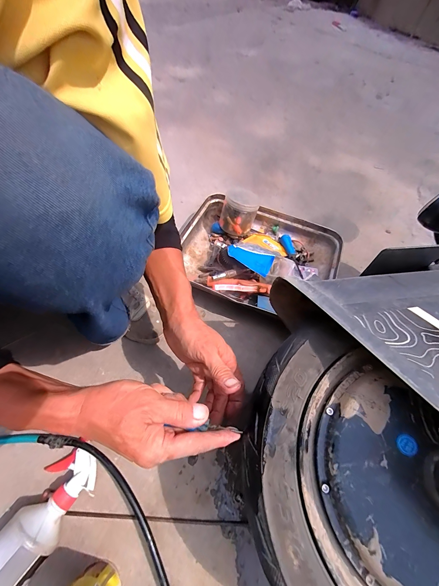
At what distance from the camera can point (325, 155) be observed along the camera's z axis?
0.887m

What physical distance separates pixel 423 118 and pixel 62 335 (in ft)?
4.983

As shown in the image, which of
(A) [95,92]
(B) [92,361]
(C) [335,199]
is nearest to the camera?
(A) [95,92]

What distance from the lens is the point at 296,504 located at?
0.230 metres

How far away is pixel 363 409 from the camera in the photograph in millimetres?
252

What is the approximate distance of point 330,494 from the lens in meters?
0.238

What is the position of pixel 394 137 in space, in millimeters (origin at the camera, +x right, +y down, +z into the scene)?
(628, -556, 889)

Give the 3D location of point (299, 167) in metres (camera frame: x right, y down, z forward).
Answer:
(0.264, -0.414, 0.821)

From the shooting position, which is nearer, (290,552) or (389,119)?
(290,552)

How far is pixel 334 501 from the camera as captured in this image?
9.29 inches

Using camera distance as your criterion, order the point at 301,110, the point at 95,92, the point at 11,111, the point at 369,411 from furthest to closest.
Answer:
the point at 301,110
the point at 369,411
the point at 95,92
the point at 11,111

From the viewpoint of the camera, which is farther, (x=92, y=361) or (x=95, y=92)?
(x=92, y=361)

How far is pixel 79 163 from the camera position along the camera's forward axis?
129 mm

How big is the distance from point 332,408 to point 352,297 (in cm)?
12.3

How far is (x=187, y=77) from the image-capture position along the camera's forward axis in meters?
1.105

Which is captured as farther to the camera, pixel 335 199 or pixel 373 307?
pixel 335 199

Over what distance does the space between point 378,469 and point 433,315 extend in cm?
15.7

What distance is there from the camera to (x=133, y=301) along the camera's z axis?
0.502m

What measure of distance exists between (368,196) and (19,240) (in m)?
0.900

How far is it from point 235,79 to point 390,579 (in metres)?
1.507

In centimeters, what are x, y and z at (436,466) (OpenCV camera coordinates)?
(19.4, 15.5, 22.1)

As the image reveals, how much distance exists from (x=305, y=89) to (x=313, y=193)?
74.0 centimetres

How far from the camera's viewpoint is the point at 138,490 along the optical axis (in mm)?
383
